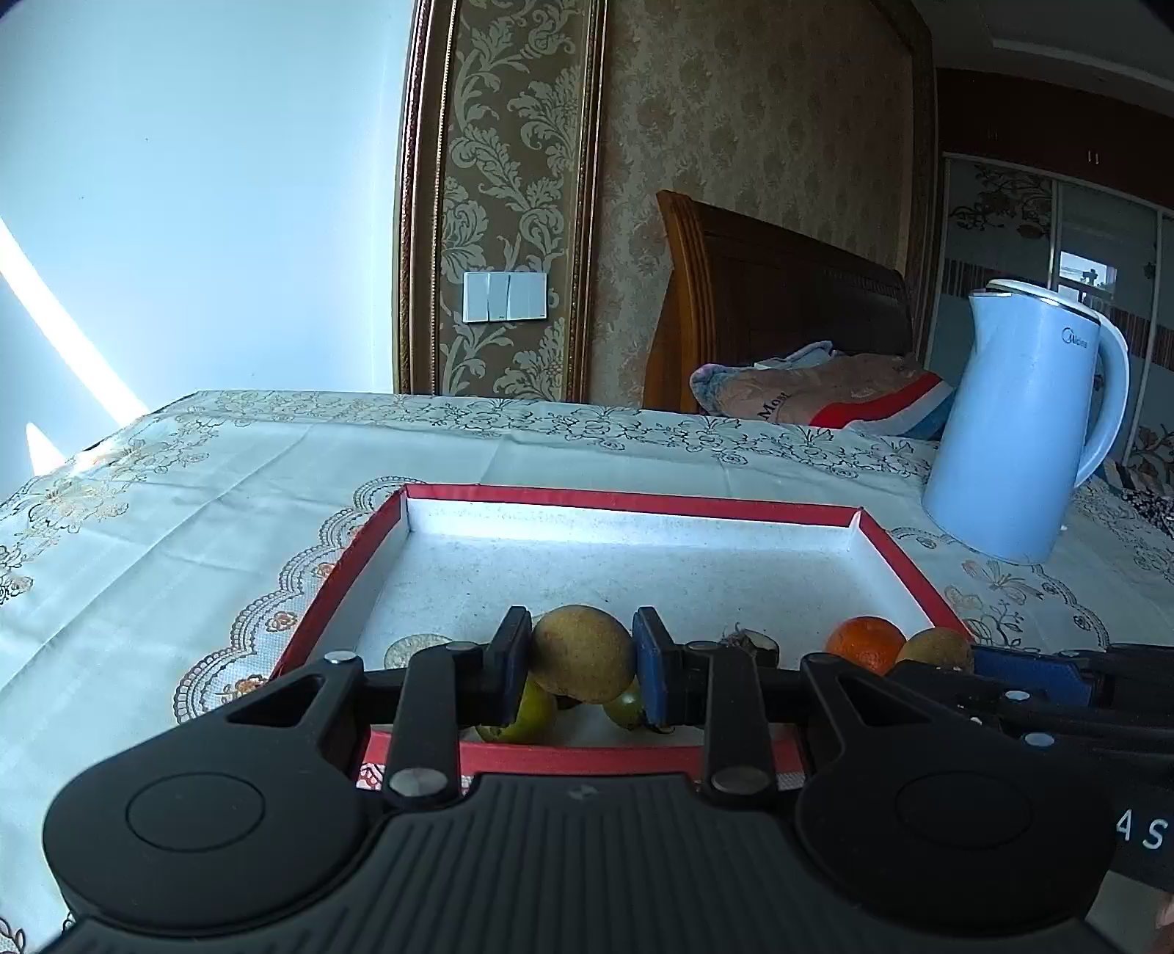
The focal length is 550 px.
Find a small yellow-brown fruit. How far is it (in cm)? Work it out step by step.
Position in the image: (580, 650)
Endpoints: (573, 697), (594, 608)
Apparent size = √((594 − 573)² + (697 − 608)²) = 91 px
Physical size ≈ 2.4 cm
Depth = focal length × physical size / apparent size = 550 × 2.4 / 91 = 14.5 cm
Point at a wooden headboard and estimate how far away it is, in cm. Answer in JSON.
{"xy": [756, 289], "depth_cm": 132.7}
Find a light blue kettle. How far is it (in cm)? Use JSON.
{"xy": [1012, 455], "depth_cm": 35.2}
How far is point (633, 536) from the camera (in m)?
0.354
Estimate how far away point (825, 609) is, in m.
0.300
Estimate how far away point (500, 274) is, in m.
0.919
